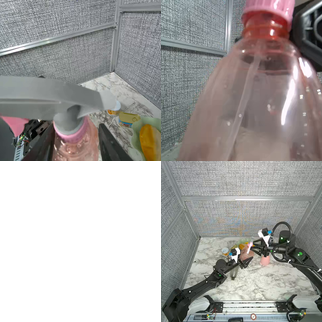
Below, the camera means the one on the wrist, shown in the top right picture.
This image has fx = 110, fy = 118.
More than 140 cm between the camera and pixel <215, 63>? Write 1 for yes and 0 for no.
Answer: 0
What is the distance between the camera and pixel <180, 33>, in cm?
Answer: I'd estimate 54.1 cm.
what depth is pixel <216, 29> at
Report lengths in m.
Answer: Roughly 0.726 m from the viewpoint.
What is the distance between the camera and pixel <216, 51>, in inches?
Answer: 28.9 in.
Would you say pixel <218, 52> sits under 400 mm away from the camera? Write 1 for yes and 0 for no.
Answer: 0
